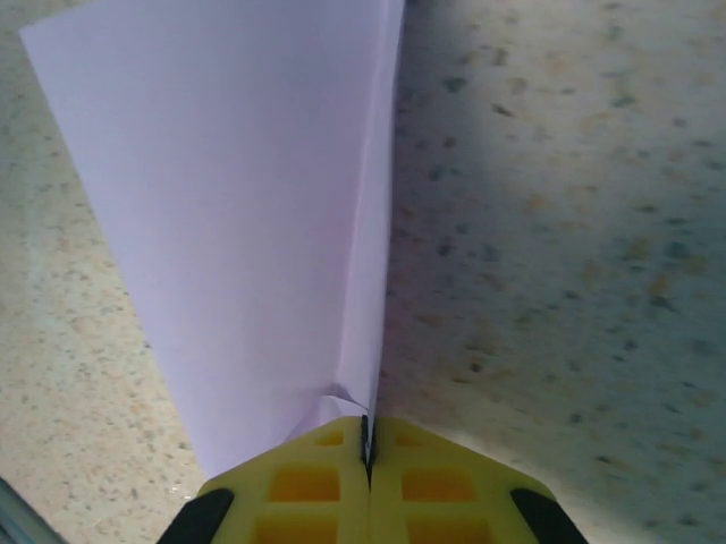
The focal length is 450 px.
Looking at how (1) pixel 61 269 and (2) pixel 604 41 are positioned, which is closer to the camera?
(2) pixel 604 41

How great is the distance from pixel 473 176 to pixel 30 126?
0.650 feet

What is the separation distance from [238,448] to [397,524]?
0.11 metres

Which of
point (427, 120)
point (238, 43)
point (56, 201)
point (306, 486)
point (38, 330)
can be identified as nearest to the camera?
point (306, 486)

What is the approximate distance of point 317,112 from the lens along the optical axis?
0.11 meters

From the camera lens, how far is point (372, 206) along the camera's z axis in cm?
10.8

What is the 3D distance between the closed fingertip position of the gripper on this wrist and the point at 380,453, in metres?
0.02

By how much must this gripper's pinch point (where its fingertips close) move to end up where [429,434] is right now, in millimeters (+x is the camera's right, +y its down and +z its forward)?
(10, -6, -12)

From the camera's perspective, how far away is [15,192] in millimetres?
206

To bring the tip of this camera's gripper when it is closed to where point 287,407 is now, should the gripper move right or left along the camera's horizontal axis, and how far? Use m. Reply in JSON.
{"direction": "left", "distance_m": 0.025}

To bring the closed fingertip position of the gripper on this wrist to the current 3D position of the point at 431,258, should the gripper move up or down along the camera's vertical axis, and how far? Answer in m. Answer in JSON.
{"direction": "up", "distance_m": 0.039}

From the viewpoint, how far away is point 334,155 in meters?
0.11

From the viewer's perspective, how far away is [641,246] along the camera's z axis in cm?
7.9

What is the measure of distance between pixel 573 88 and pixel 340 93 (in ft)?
0.17

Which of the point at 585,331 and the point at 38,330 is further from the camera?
the point at 38,330

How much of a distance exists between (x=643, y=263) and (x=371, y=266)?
5.8 centimetres

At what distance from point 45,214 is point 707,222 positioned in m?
0.23

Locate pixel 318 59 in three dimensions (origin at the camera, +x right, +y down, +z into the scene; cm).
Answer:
(-1.1, -5.4, 10.9)

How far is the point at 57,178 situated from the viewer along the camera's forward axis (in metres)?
0.18

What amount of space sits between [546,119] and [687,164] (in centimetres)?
2.5

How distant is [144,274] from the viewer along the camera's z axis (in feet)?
0.52

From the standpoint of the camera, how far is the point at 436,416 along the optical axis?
0.11 m

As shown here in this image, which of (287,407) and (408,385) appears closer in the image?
(408,385)

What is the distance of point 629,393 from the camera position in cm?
8.4

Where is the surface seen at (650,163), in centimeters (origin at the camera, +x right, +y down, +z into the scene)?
(5.0, -2.0, 7.7)

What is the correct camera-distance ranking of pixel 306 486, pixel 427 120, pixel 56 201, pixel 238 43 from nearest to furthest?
pixel 306 486
pixel 427 120
pixel 238 43
pixel 56 201

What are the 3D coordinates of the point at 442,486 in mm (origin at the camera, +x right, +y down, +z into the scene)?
(13, 34, 72)
